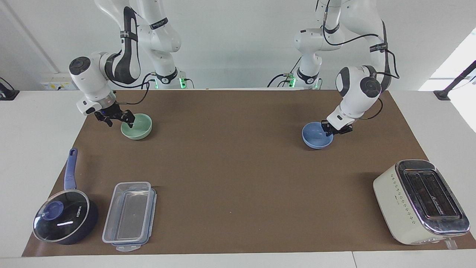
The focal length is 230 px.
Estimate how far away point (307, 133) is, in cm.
107.1
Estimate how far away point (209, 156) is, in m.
1.00
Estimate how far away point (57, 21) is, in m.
1.52
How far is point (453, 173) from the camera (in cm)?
98.9
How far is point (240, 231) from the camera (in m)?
0.83
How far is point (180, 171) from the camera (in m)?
0.96
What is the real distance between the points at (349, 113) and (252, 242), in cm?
57.1
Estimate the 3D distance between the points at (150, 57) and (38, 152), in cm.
65.9
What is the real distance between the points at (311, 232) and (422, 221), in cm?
33.5
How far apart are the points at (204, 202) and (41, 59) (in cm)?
180.4
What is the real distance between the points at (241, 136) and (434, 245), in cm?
82.5
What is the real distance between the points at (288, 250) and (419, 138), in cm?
84.7
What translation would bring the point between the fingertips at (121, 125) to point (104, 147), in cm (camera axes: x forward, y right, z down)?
0.1, -7.5, 9.6
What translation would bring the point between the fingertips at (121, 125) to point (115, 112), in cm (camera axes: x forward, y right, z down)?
-11.5, 3.5, -4.6
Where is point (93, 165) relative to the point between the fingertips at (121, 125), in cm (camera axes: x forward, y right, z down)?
-5.2, -9.1, 17.0
